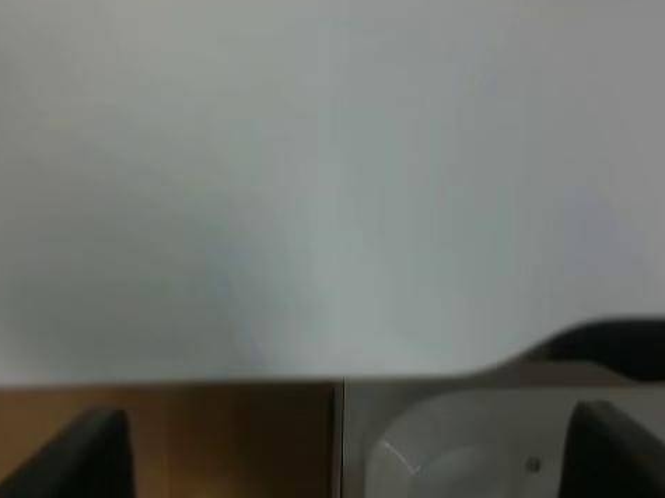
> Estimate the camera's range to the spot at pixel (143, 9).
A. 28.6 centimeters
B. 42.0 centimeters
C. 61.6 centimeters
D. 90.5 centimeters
A.
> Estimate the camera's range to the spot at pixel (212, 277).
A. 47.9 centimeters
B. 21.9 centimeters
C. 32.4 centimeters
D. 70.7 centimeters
C.
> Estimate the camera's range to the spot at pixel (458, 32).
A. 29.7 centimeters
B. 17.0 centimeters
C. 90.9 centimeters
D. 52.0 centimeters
A.
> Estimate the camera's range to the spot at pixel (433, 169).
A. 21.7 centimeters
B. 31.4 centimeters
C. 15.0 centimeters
B.
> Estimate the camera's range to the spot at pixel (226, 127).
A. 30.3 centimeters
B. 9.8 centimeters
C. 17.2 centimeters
A.
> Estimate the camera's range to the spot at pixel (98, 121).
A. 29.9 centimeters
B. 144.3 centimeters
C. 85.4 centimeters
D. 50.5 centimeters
A.
